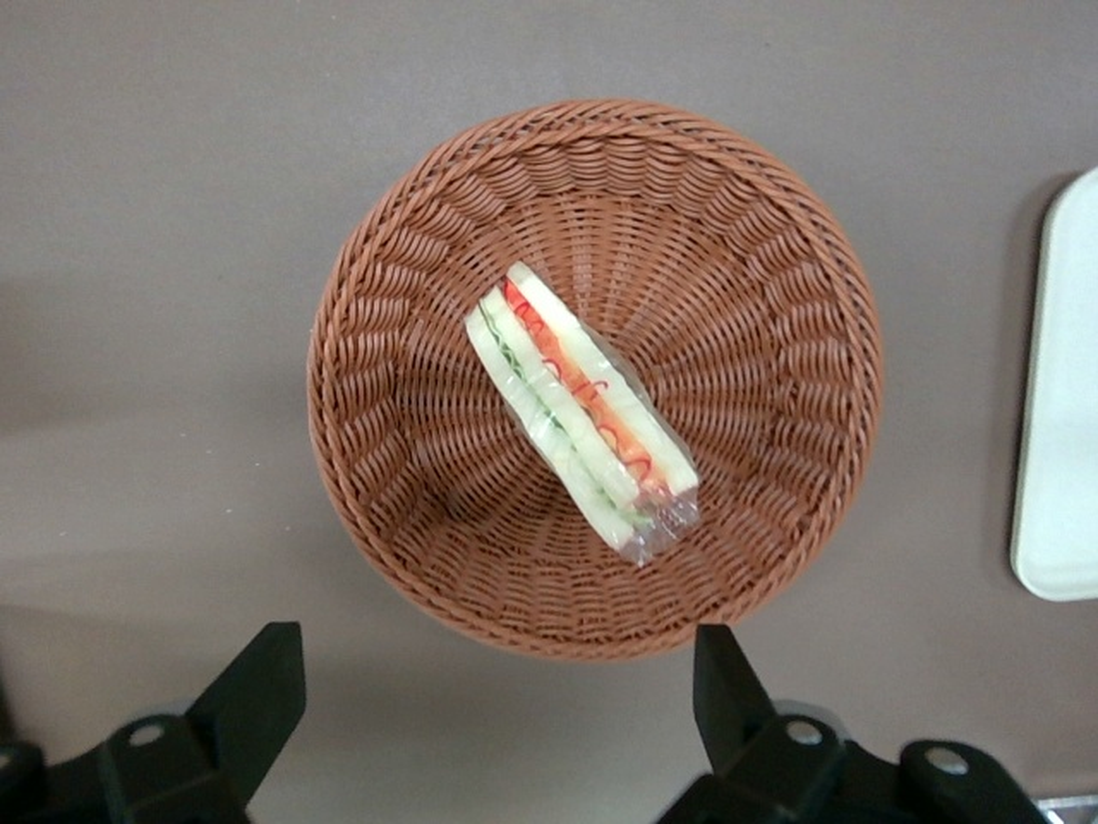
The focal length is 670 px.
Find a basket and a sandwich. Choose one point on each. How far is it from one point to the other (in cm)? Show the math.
Basket: at (414, 258), depth ≈ 33.8 cm
Sandwich: at (584, 404), depth ≈ 29.4 cm
Difference in the image plane ≈ 11.3 cm
Depth difference = 33.8 - 29.4 = 4.4 cm
Distance = √(difference in the image plane² + depth difference²) = √(11.3² + 4.4²) = 12.1 cm
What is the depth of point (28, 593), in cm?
41.4
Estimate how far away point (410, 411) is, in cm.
37.9
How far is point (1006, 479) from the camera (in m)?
0.413
